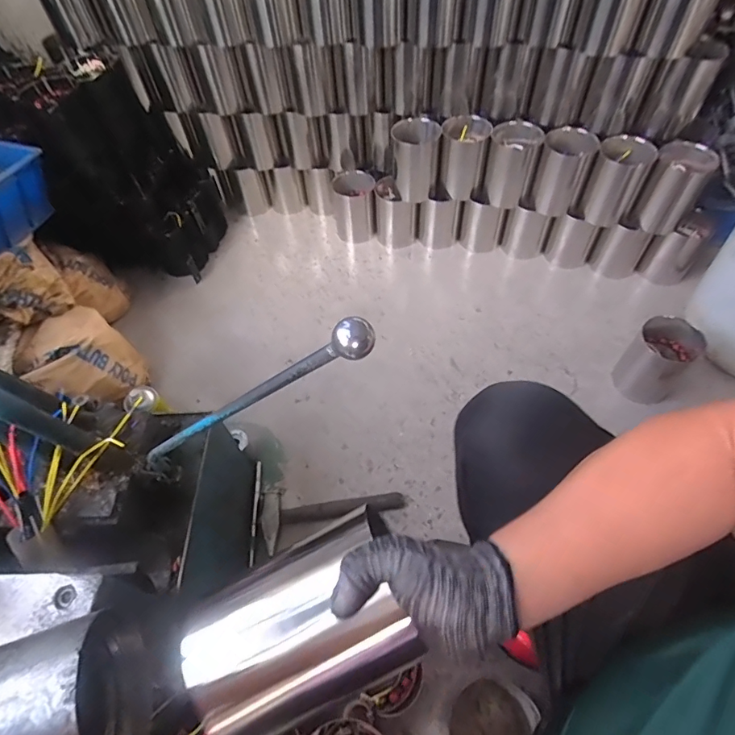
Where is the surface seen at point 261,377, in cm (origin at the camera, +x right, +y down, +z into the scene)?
(-26.8, 2.6, 116.5)

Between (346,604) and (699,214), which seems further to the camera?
(699,214)

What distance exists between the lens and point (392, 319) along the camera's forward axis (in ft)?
3.968

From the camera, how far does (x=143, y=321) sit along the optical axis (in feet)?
4.023

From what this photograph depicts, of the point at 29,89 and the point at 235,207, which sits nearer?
the point at 29,89

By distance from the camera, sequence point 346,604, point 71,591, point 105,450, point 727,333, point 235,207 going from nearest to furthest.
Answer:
point 346,604 < point 71,591 < point 105,450 < point 727,333 < point 235,207

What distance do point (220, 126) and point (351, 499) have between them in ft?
3.558

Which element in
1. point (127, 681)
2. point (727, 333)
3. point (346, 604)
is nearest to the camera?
point (346, 604)

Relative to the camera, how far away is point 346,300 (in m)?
1.255

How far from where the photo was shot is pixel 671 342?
3.200 feet

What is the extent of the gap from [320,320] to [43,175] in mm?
724

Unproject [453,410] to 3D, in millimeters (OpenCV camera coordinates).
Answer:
(195, 98, 1043)

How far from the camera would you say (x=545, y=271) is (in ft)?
4.188

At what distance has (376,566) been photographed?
301 millimetres

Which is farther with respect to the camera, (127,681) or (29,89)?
(29,89)

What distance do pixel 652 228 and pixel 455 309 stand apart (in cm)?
51.7

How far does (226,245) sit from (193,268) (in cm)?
17.8

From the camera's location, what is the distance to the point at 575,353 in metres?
1.097

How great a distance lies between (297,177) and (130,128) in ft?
1.505

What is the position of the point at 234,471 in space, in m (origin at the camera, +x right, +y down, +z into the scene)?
(-0.247, 0.195, 0.858)

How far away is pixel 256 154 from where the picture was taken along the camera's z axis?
4.445 feet

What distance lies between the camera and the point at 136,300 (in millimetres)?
1273

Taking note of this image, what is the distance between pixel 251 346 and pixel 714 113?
133.6 centimetres
